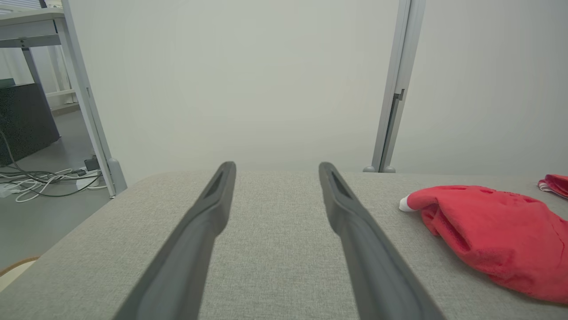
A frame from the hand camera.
**Question:** Report the depth value at the spot at (x=503, y=43). In cm, please. A rough figure will do. Return JSON.
**Answer:** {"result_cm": 58}

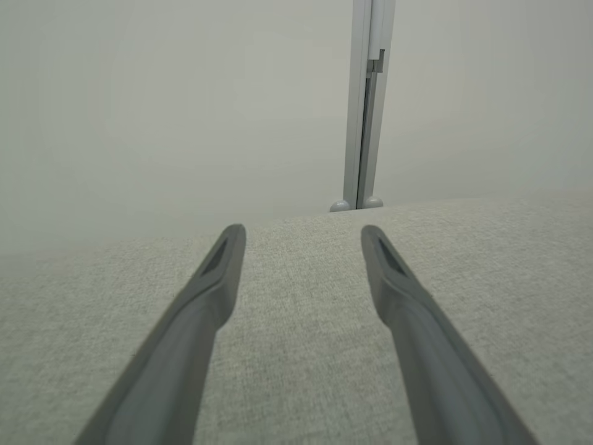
**Question:** Report the depth value at the spot at (x=424, y=167). In cm, please. A rough figure will do. Return JSON.
**Answer:** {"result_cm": 59}

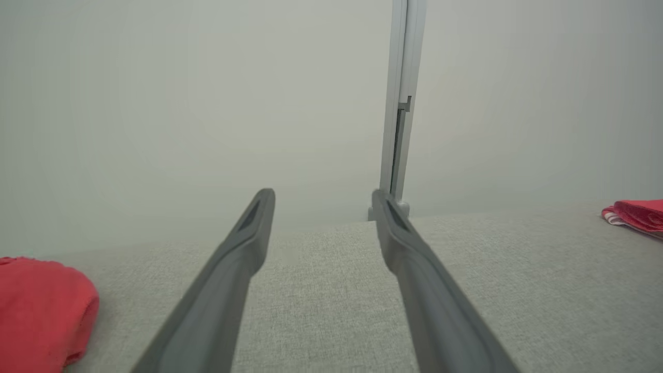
**Question:** Report the depth value at the grey metal post at (x=401, y=103). In cm, please. A rough figure will do. Return JSON.
**Answer:** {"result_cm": 58}

